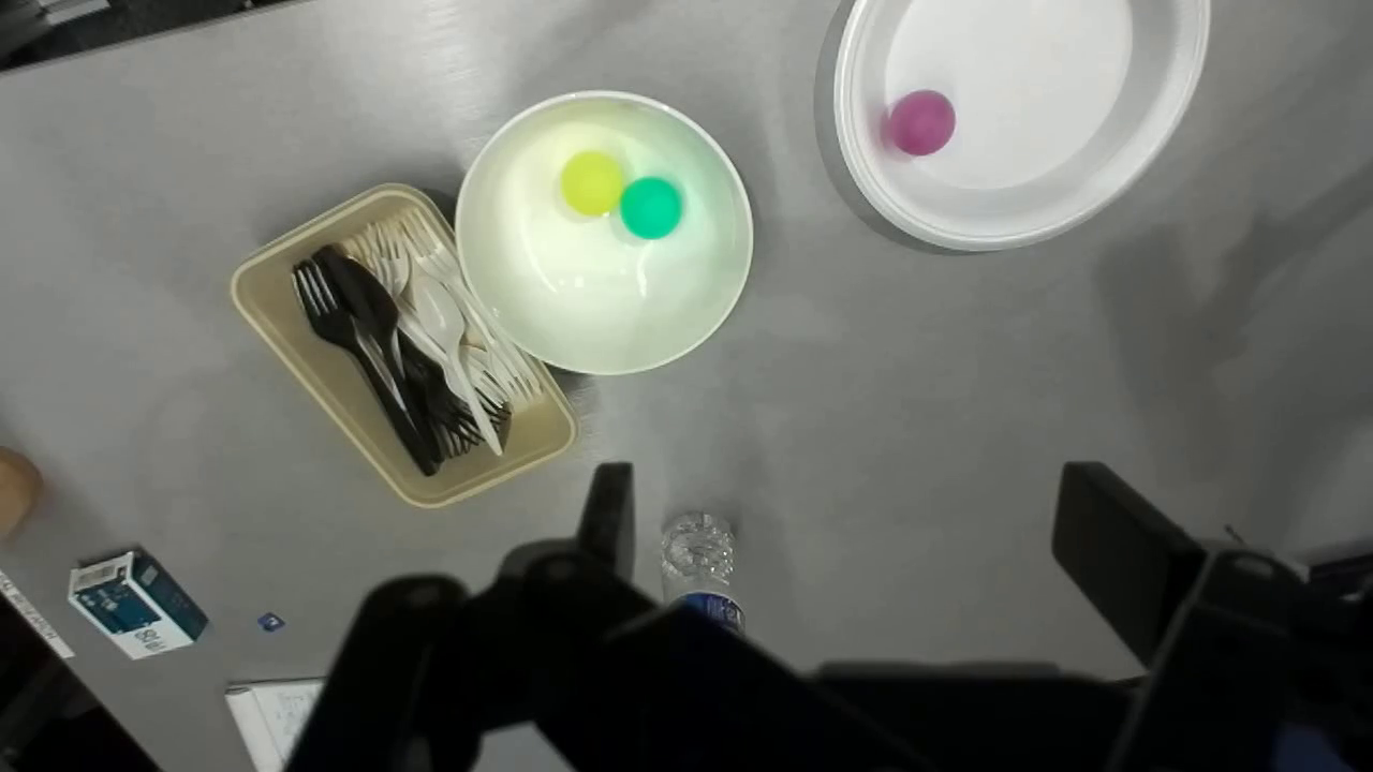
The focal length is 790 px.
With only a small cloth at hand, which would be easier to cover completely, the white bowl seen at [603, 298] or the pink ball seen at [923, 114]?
The pink ball
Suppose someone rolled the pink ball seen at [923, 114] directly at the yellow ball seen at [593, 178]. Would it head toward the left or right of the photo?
Left
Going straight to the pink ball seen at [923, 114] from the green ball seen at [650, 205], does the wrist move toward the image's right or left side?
Right
